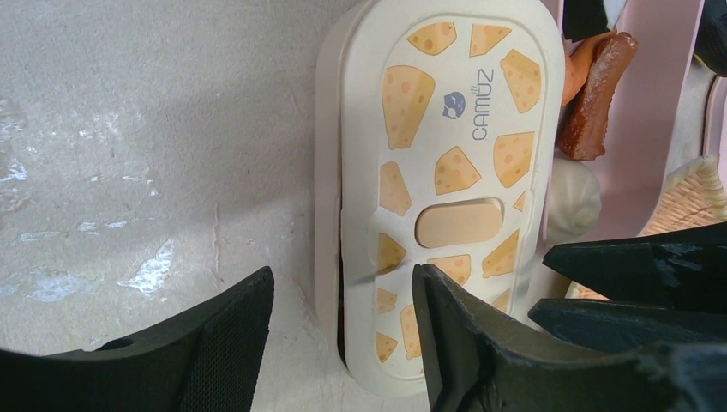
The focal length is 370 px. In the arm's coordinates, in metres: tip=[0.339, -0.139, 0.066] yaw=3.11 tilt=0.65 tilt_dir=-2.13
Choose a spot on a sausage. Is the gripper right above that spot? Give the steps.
Sausage: pixel (581, 137)
Going straight down, the gripper lands at: (349, 268)
Offset right in the picture ≈ 0.146 m
Offset up in the picture ≈ 0.047 m
Picture right, in the arm's axes = (cos(yaw), sin(yaw)) = (cos(3.11), sin(3.11)) = (-1.000, 0.032)
Picture up, in the arm's axes = (-sin(yaw), cos(yaw)) = (-0.032, -1.000)
Move = offset right × picture right + offset up × picture up = 0.146 × (-1.000, 0.032) + 0.047 × (-0.032, -1.000) = (-0.148, -0.042) m
New position = tip + move = (0.339, -0.139) + (-0.148, -0.042) = (0.191, -0.181) m
Length of the move = √((-0.148)² + (-0.042)²) = 0.154 m
Lined up (within 0.02 m)? 0.154 ≥ 0.02, so no
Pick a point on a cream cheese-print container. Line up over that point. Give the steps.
Cream cheese-print container: pixel (447, 70)
Going straight down, the gripper lands at: (349, 268)
Offset right in the picture ≈ 0.040 m
Offset up in the picture ≈ 0.076 m
Picture right, in the arm's axes = (cos(yaw), sin(yaw)) = (cos(3.11), sin(3.11)) = (-1.000, 0.032)
Picture up, in the arm's axes = (-sin(yaw), cos(yaw)) = (-0.032, -1.000)
Move = offset right × picture right + offset up × picture up = 0.040 × (-1.000, 0.032) + 0.076 × (-0.032, -1.000) = (-0.042, -0.075) m
New position = tip + move = (0.339, -0.139) + (-0.042, -0.075) = (0.297, -0.214) m
Length of the move = √((-0.042)² + (-0.075)²) = 0.086 m
Lined up before moving (within 0.02 m)? 0.086 ≥ 0.02, so no
